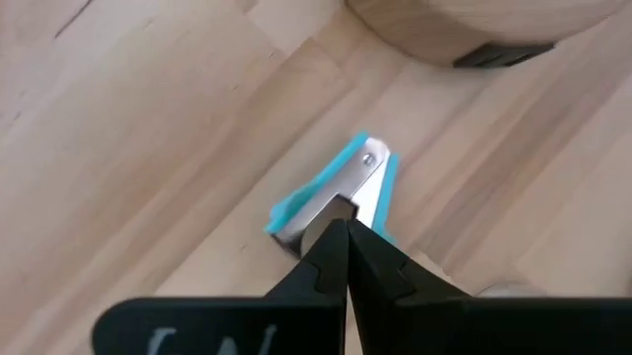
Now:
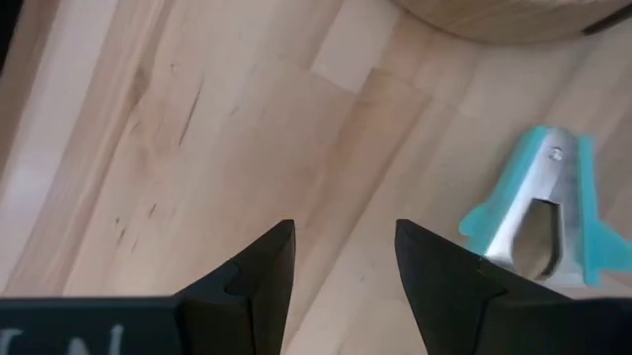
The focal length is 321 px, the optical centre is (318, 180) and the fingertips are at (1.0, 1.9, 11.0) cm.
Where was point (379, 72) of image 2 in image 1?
[315, 43]
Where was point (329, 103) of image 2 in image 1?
[258, 54]
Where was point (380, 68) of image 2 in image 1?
[317, 40]
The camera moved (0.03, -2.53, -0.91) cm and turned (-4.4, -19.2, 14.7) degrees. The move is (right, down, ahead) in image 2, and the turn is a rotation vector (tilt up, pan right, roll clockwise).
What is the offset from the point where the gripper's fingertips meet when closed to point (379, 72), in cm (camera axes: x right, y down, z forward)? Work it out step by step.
In image 1: (315, 43)
Lens distortion: small
Corrected for the turn = (315, 43) rotated by (4.4, 19.2, -14.7) degrees = (385, -1)
Parallax in y = -1 - 72 = -73 px
Pixels from centre = -1 - 180 = -181 px
Depth = (focal length * move down - pixels from centre * move ahead) / parallax = (321 * (-2.53) - (-181) * (-0.91)) / (-73) = (-812.13 - 164.71) / (-73) = -976.84 / (-73) = 13.4 cm
Right of the camera = (x - centre x) * depth / focal length = (379 - 318) * 13.4 / 321 = 2.5 cm
Down from the camera = (y - centre y) * depth / focal length = (72 - 180) * 13.4 / 321 = -4.5 cm
From the fingertips = (right, down, depth) - fingertips = (2.5, -4.5, 13.4) - (1.0, 1.9, 11.0) = (1.5, -6.4, 2.4) cm
Would the fingertips close on that exact spot? no
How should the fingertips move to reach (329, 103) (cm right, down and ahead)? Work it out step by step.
In image 1: (258, 54)
Lens distortion: small
Corrected for the turn = (258, 54) rotated by (4.4, 19.2, -14.7) degrees = (332, 34)
Parallax in y = 34 - 103 = -69 px
Pixels from centre = 34 - 180 = -146 px
Depth = (focal length * move down - pixels from centre * move ahead) / parallax = (321 * (-2.53) - (-146) * (-0.91)) / (-69) = (-812.13 - 132.86) / (-69) = -944.99 / (-69) = 13.7 cm
Right of the camera = (x - centre x) * depth / focal length = (329 - 318) * 13.7 / 321 = 0.5 cm
Down from the camera = (y - centre y) * depth / focal length = (103 - 180) * 13.7 / 321 = -3.3 cm
From the fingertips = (right, down, depth) - fingertips = (0.5, -3.3, 13.7) - (1.0, 1.9, 11.0) = (-0.5, -5.2, 2.7) cm
Would the fingertips close on that exact spot? no
